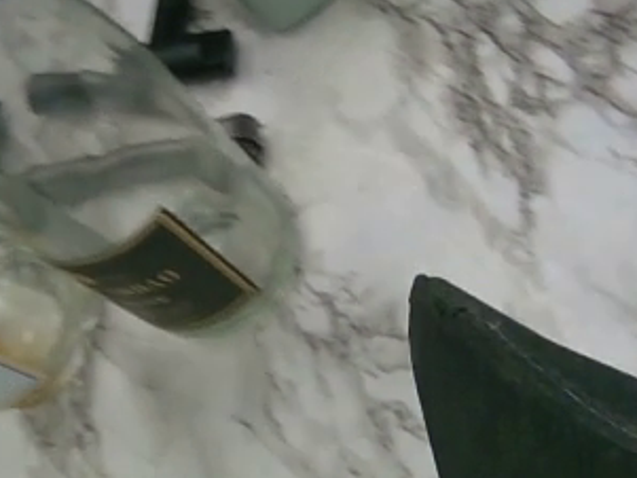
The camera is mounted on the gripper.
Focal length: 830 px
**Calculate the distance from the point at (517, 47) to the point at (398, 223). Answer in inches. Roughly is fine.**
~4in

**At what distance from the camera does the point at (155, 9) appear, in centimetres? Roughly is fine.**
Approximately 44cm.

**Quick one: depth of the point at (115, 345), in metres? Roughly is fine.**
I'd say 0.39m.

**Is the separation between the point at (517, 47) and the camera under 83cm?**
Yes.

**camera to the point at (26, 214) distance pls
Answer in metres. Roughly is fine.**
Somewhere near 0.26m.

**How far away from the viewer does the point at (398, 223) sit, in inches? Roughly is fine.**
Its depth is about 14in.

